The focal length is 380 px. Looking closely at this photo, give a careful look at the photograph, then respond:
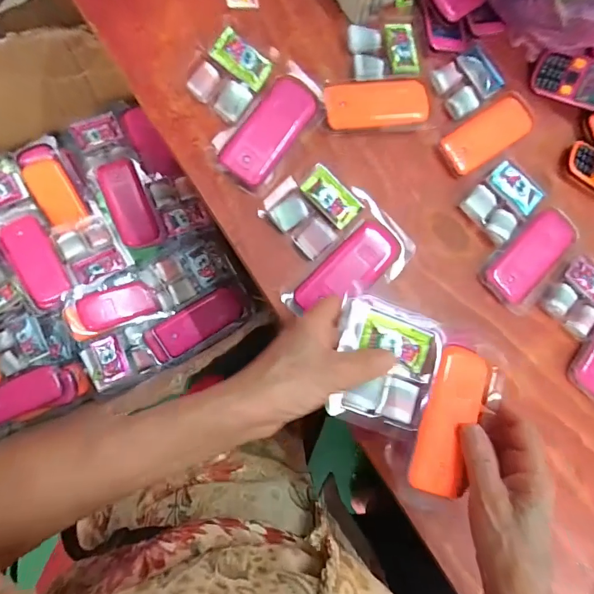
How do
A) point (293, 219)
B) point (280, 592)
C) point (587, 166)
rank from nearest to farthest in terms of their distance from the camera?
point (280, 592) → point (293, 219) → point (587, 166)

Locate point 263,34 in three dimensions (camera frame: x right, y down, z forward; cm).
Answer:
(-3.3, -25.8, 37.3)

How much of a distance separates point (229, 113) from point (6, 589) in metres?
0.35

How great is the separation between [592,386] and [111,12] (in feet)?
1.91

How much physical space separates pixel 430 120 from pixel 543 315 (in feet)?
0.76

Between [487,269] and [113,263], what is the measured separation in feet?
1.42

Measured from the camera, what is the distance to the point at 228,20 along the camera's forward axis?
369mm

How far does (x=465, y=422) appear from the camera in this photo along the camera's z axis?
0.27 metres

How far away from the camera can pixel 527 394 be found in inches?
14.88

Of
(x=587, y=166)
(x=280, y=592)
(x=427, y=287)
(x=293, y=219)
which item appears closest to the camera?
(x=280, y=592)

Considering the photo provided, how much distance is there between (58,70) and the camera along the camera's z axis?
0.45 metres

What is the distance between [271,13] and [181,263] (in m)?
0.28

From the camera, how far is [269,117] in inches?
13.57

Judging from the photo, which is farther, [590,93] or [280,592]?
[590,93]

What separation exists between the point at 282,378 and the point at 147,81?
30.3 cm

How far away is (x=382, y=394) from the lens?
266mm

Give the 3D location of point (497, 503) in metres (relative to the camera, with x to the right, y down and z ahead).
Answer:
(0.128, 0.132, 0.242)

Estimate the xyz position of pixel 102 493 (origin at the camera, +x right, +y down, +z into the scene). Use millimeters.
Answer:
(-109, 110, 213)

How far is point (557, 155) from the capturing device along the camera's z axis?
42.9cm

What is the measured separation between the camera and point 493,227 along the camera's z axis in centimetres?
38.5

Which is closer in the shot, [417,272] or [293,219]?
[293,219]

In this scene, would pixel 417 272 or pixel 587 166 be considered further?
pixel 587 166

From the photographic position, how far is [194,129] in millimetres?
347
